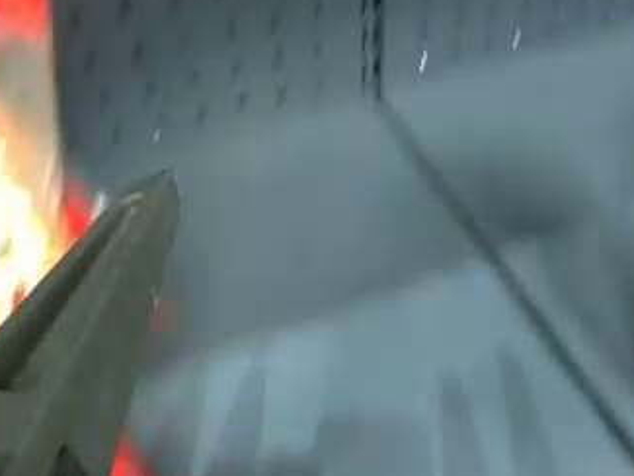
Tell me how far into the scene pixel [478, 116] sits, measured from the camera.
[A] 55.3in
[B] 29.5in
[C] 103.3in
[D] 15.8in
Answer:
[D] 15.8in
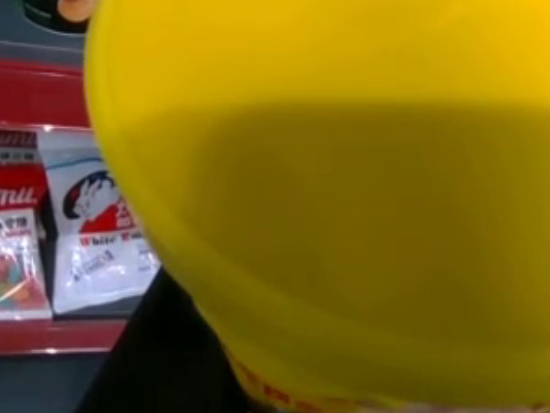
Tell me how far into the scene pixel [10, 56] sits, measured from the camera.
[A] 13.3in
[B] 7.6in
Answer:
[A] 13.3in
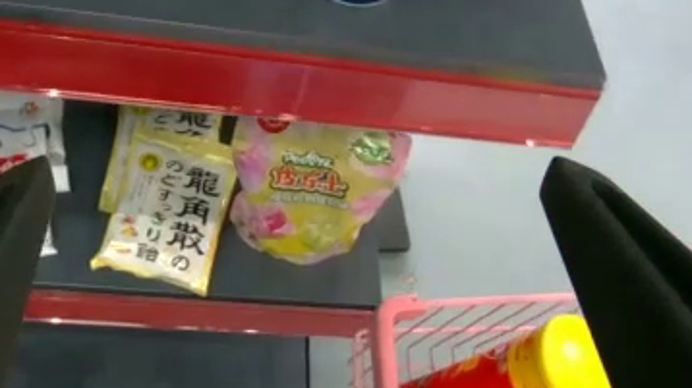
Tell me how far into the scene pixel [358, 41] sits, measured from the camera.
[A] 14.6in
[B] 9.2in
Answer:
[A] 14.6in
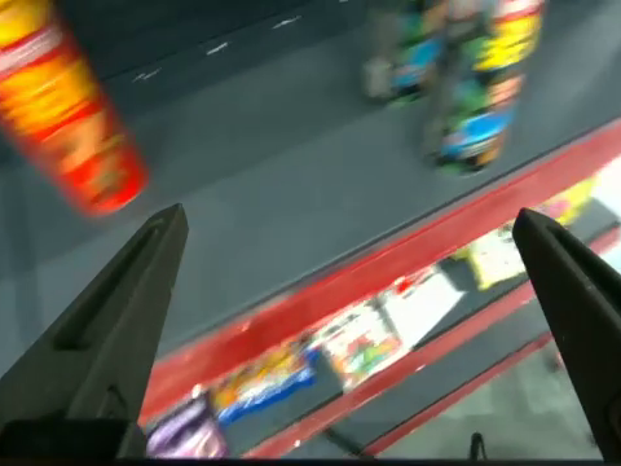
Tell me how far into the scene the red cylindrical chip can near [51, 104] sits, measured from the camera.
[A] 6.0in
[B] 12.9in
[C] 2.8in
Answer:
[B] 12.9in
